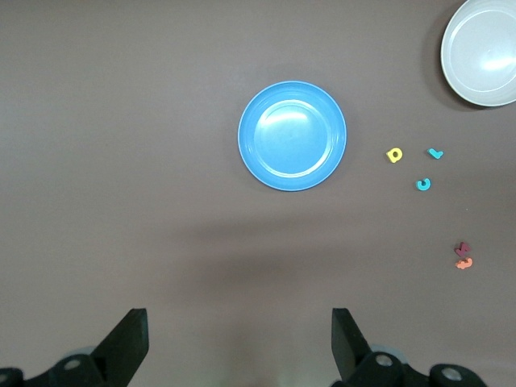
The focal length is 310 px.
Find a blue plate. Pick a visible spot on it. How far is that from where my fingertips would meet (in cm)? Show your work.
Where the fingertips would meet: at (240, 315), depth ≈ 16.4 cm
Blue plate: at (293, 124), depth ≈ 57.9 cm
Forward = object depth - fingertip depth = 57.9 - 16.4 = 41.5 cm
Right of the fingertips ≈ 7.1 cm
Down from the fingertips ≈ -19.6 cm
Distance = √(forward² + right² + down²) = √(41.5² + 7.1² + (-19.6)²) = 46.4 cm
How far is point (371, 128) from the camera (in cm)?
58.9
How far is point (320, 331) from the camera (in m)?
0.650
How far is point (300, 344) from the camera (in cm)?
65.4
